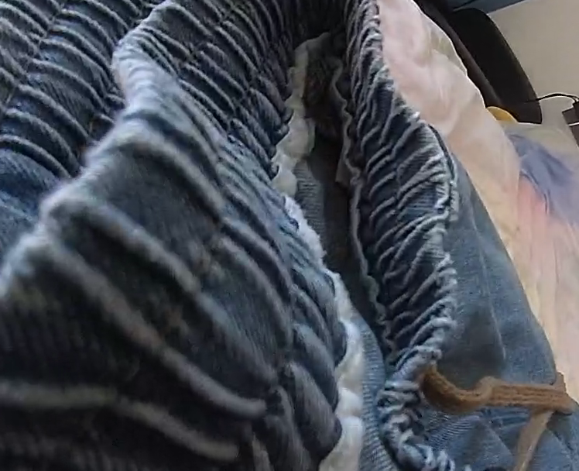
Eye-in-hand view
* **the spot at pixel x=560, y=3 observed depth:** 151.1 cm.
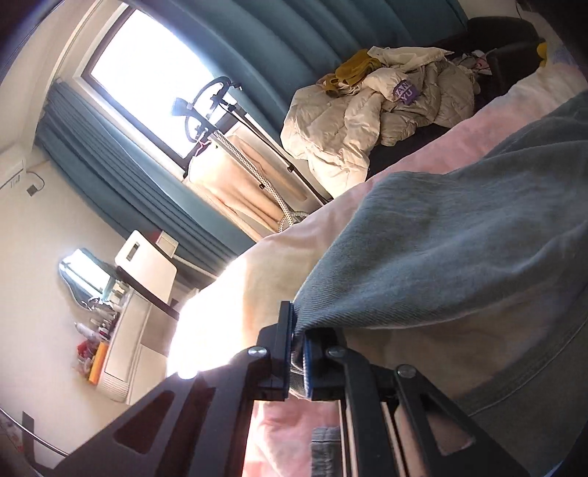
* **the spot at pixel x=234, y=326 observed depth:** 33.6 cm.
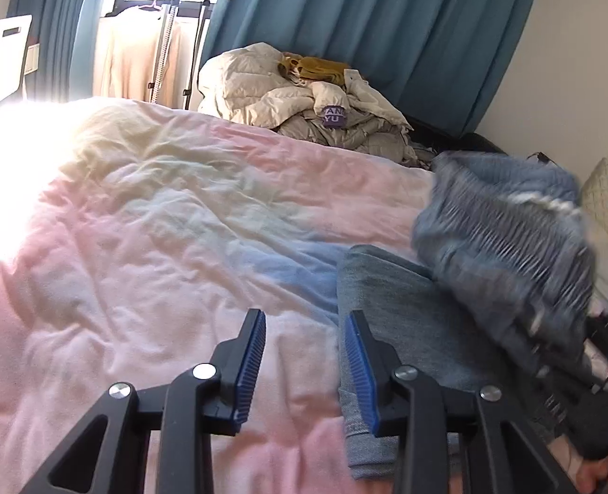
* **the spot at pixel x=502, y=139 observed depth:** 143.9 cm.
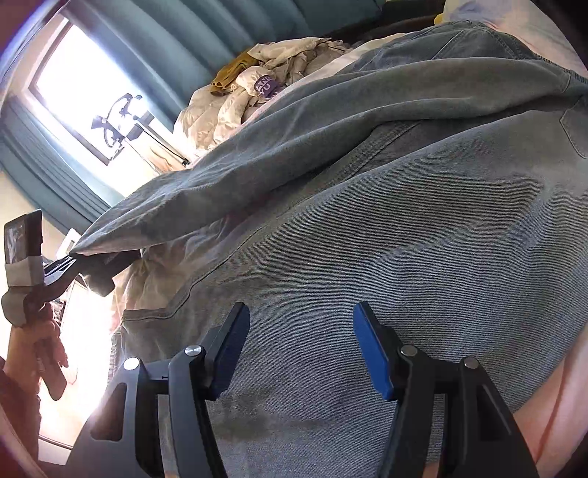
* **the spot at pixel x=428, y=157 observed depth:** 13.8 cm.
